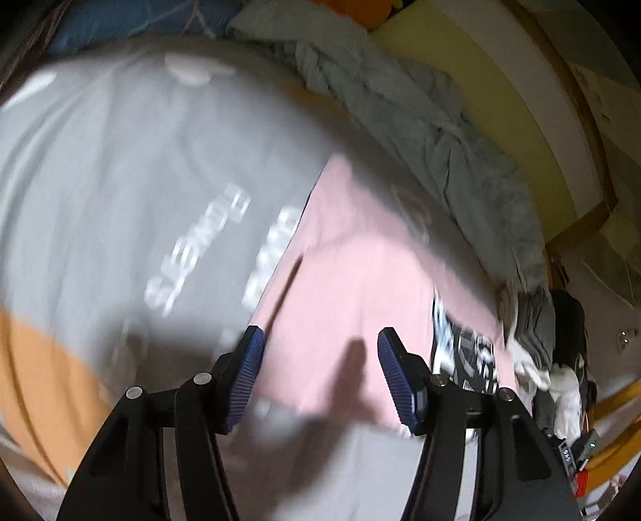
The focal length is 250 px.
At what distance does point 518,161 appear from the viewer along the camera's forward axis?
30.57 inches

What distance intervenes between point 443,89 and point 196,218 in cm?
92.4

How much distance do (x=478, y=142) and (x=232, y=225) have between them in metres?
0.978

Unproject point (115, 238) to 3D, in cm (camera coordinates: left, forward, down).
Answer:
(10.1, 9.1, -1.4)

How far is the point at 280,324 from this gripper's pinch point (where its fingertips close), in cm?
2.1

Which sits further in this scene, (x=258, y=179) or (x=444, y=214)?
(x=444, y=214)

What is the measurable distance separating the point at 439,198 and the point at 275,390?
0.558 metres

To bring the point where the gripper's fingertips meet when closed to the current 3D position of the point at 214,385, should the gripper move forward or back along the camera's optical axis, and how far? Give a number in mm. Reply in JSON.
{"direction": "back", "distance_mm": 59}

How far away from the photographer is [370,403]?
0.136m

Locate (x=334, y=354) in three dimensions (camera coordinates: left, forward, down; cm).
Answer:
(-0.9, 13.9, 5.1)

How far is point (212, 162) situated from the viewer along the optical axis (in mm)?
155

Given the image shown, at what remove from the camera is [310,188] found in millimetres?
215

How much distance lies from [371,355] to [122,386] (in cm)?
14.3

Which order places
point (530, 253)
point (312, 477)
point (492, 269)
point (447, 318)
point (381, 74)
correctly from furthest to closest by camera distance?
point (530, 253), point (492, 269), point (381, 74), point (447, 318), point (312, 477)

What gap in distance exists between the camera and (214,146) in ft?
0.540

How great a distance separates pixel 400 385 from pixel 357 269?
10.6cm

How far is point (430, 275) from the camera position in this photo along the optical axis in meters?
0.286

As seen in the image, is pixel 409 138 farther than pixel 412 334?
Yes

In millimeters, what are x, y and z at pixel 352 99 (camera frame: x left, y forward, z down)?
(-76, 456, -378)

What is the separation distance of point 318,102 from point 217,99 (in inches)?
9.58

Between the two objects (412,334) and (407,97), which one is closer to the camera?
(412,334)

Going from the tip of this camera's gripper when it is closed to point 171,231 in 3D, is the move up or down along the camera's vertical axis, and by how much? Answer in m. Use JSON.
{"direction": "up", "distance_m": 0.054}

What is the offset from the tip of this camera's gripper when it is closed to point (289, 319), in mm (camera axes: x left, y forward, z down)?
(16, 4, -6)

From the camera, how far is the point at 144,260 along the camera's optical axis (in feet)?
0.323

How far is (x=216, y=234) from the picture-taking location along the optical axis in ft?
0.433

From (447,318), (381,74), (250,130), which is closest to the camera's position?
(250,130)

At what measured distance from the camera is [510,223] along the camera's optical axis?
0.646 metres
